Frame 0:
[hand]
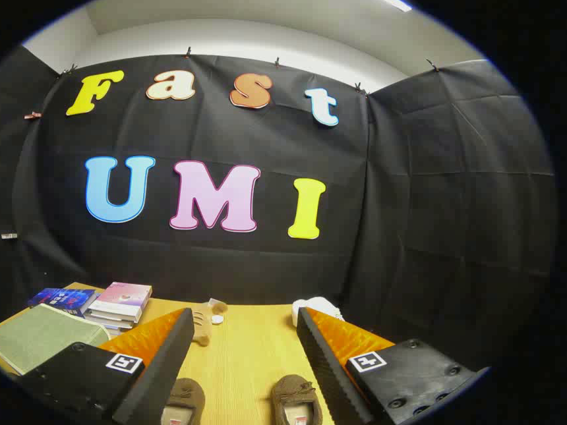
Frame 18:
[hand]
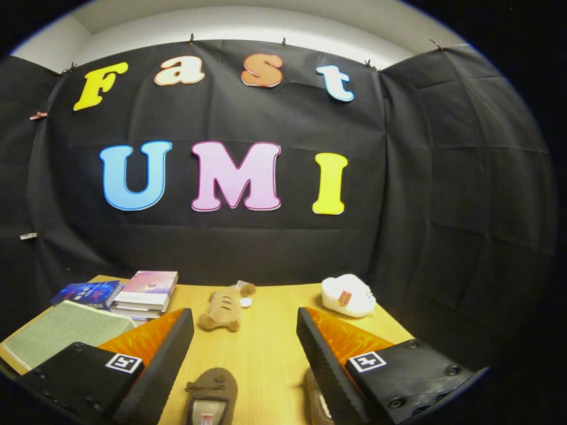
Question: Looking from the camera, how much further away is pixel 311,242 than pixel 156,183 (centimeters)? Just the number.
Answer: 20.6

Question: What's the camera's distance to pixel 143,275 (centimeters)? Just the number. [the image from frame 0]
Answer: 72.7

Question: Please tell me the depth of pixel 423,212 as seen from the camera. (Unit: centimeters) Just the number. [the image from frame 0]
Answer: 83.8

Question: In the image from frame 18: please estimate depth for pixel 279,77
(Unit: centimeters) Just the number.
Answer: 83.0

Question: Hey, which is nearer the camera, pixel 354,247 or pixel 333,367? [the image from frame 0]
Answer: pixel 333,367

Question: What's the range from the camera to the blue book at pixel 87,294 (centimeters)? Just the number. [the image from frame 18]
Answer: 44.9

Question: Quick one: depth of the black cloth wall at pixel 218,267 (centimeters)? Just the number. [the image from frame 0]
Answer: 83.1

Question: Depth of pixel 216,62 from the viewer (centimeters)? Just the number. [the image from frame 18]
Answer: 73.5

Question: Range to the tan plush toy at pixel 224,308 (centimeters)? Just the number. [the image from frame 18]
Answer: 52.8

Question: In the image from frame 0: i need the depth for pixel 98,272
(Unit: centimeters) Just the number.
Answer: 66.2

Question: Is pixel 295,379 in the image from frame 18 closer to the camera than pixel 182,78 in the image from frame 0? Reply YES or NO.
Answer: YES

